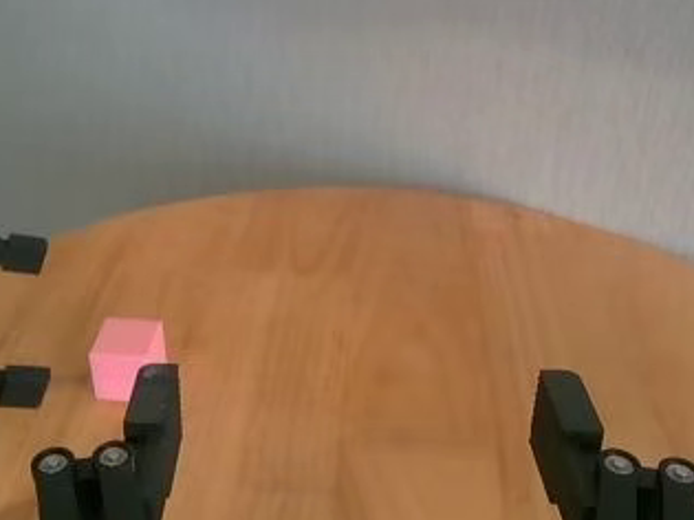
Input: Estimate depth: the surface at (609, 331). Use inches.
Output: About 20.0 in
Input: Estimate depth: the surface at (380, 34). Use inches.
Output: About 24.3 in
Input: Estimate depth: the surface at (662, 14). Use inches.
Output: About 20.0 in
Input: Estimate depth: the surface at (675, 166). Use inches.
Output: About 21.7 in
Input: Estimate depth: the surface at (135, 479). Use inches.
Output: About 5.5 in
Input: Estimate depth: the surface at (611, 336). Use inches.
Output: About 20.0 in
